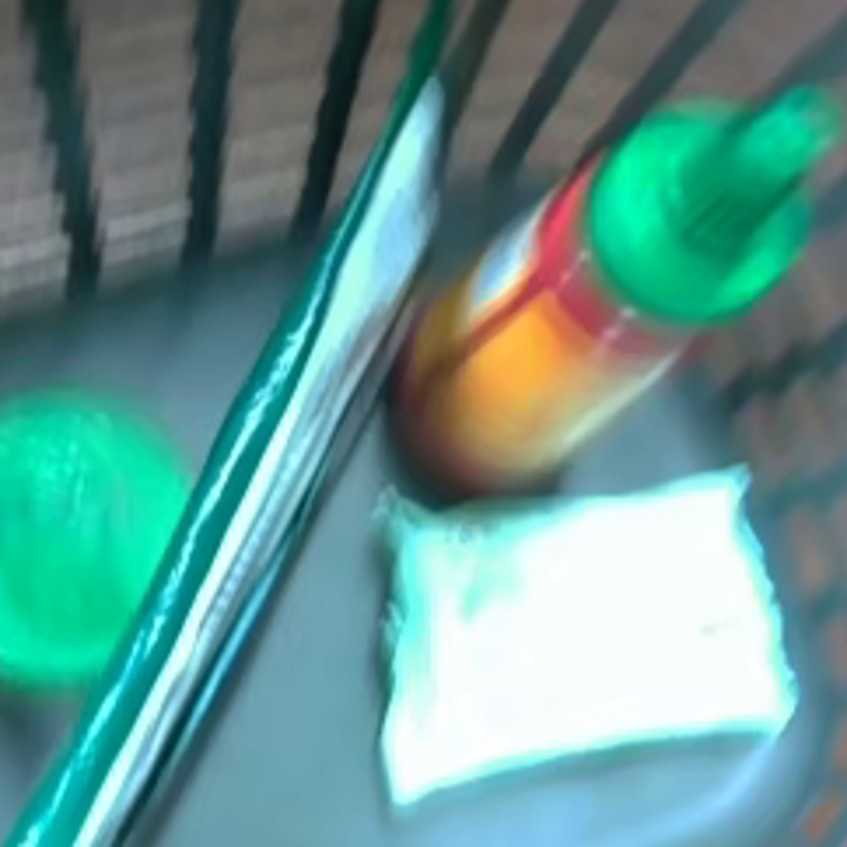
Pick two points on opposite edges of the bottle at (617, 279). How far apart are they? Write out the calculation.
True span ≈ 4.4 cm
Edges: (547, 197), (679, 351)
Span in pixels = √((679 − 547)² + (351 − 197)²) = 203 px
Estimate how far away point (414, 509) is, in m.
0.353
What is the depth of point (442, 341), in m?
0.299
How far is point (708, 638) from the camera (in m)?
0.348
